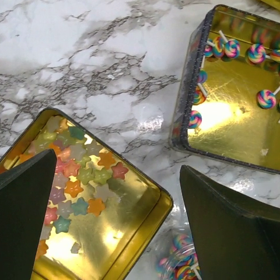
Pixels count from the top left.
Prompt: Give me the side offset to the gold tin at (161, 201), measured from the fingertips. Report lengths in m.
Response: Right 0.052 metres.

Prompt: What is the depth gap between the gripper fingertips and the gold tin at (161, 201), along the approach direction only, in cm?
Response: Approximately 4.4 centimetres.

